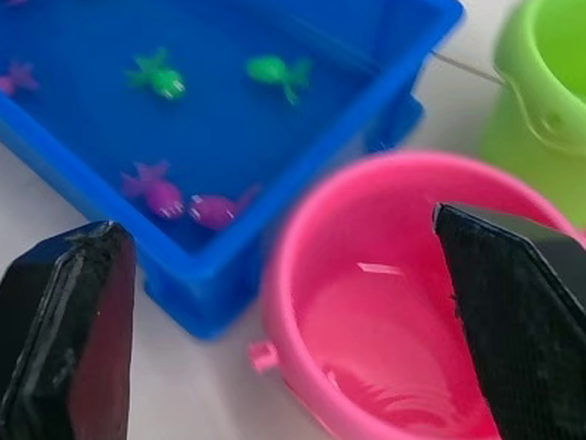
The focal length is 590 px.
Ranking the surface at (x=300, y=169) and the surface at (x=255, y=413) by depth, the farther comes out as the surface at (x=255, y=413).
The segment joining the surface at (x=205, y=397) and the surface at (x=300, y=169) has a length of 12.4 cm.
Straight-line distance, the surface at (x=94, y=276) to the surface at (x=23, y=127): 21.1 cm.
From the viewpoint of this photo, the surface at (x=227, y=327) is 29.1 cm away.
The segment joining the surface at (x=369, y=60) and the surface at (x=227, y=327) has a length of 17.8 cm.
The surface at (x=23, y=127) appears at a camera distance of 25.3 cm.
